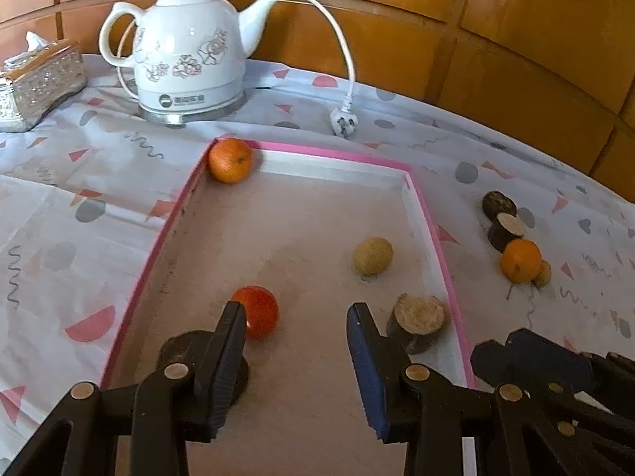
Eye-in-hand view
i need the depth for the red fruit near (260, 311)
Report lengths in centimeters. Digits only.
17.1
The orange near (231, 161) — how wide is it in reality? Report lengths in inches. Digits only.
1.7
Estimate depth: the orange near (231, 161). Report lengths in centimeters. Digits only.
25.9
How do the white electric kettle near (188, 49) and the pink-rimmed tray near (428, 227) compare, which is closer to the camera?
pink-rimmed tray
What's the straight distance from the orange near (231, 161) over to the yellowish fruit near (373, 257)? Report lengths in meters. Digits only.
0.137
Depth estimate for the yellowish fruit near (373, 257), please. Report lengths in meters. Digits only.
0.214
